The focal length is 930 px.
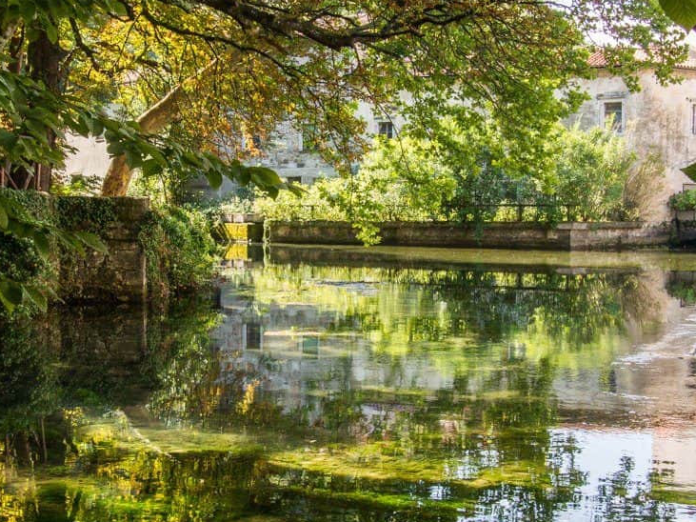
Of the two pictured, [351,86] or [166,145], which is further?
[351,86]

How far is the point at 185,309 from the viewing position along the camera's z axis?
15.2 metres

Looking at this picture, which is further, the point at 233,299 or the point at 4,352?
the point at 233,299

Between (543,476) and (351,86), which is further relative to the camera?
(351,86)

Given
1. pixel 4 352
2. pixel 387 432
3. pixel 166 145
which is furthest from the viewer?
pixel 4 352

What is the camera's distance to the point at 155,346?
11.2 metres

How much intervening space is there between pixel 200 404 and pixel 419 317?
6.93m

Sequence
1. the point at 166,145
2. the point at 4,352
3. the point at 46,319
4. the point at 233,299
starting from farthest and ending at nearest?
the point at 233,299
the point at 46,319
the point at 4,352
the point at 166,145

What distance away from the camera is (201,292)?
1722 cm

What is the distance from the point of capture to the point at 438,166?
109 feet

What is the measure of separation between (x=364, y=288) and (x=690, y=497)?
13.8m

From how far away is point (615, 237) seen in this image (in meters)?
34.8

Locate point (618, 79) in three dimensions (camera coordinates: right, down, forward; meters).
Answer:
(11.36, -7.61, 39.79)

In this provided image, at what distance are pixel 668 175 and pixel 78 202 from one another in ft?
102

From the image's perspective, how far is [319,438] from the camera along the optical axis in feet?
22.4

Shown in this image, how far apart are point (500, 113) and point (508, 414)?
5034 millimetres

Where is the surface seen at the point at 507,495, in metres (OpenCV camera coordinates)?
(0.93, 1.37, 5.43)

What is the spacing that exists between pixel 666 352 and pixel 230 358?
4981mm

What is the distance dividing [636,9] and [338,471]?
28.4ft

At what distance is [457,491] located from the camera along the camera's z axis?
18.1 feet

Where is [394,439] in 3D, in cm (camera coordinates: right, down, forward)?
(34, 132, 684)

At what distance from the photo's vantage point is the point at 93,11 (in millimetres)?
3490

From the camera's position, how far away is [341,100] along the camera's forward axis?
11808mm
